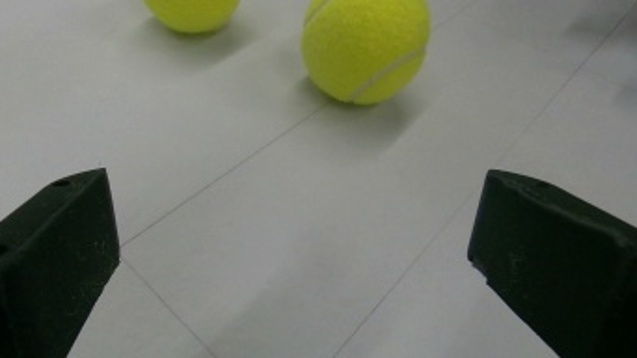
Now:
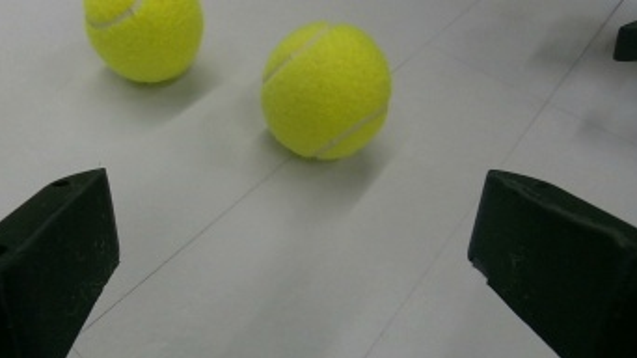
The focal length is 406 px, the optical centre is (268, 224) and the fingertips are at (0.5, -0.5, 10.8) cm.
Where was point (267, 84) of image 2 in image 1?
[309, 24]
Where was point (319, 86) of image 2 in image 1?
[362, 20]
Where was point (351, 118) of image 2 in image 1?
[391, 54]
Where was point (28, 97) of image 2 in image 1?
[75, 44]
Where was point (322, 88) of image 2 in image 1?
[365, 22]
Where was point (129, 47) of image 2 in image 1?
out of view
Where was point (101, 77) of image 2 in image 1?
[146, 27]
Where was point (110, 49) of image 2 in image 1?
[158, 2]
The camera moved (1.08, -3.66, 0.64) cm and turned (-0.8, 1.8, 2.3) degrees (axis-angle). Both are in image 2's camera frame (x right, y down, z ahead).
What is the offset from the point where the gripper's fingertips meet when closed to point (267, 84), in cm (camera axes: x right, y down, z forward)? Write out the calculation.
In image 1: (309, 24)
Lens distortion: small
Without the rotation = (309, 24) rotated by (0.8, -1.8, -2.3) degrees = (288, 16)
Disparity in y = 16 − 84 = -68 px
Pixels from centre = 16 − 224 = -208 px
Depth = (focal length × move down − pixels from centre × move ahead) ÷ disparity = (406 × (-3.66) − (-208) × 0.64) ÷ (-68) = (-1485.96 − (-133.12)) ÷ (-68) = -1352.84 ÷ (-68) = 19.9 cm
Right of the camera = (x − centre x) × depth ÷ focal length = (267 − 268) × 19.9 ÷ 406 = 0.0 cm
Down from the camera = (y − centre y) × depth ÷ focal length = (84 − 224) × 19.9 ÷ 406 = -6.9 cm
From the fingertips = (right, down, depth) − fingertips = (0.0, -6.9, 19.9) − (0.5, -0.5, 10.8) = (-0.5, -6.4, 9.1) cm
If I closed now, would that point be between the fingertips? no
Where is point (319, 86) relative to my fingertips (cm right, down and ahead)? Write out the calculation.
In image 1: (362, 20)
Lens distortion: small
Without the rotation = (362, 20) rotated by (0.8, -1.8, -2.3) degrees = (341, 11)
Disparity in y = 11 − 86 = -75 px
Pixels from centre = 11 − 224 = -213 px
Depth = (focal length × move down − pixels from centre × move ahead) ÷ disparity = (406 × (-3.66) − (-213) × 0.64) ÷ (-75) = (-1485.96 − (-136.32)) ÷ (-75) = -1349.64 ÷ (-75) = 18.0 cm
Right of the camera = (x − centre x) × depth ÷ focal length = (319 − 268) × 18.0 ÷ 406 = 2.3 cm
Down from the camera = (y − centre y) × depth ÷ focal length = (86 − 224) × 18.0 ÷ 406 = -6.1 cm
From the fingertips = (right, down, depth) − fingertips = (2.3, -6.1, 18.0) − (0.5, -0.5, 10.8) = (1.8, -5.6, 7.2) cm
If I closed now, would that point be between the fingertips? no
